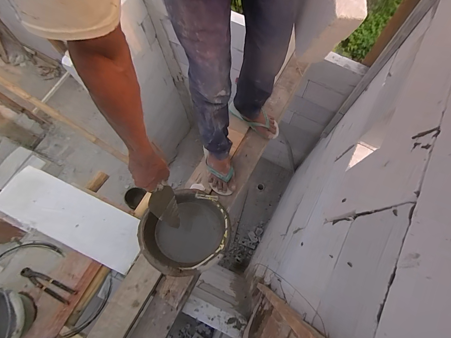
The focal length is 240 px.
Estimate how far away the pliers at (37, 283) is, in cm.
95.1
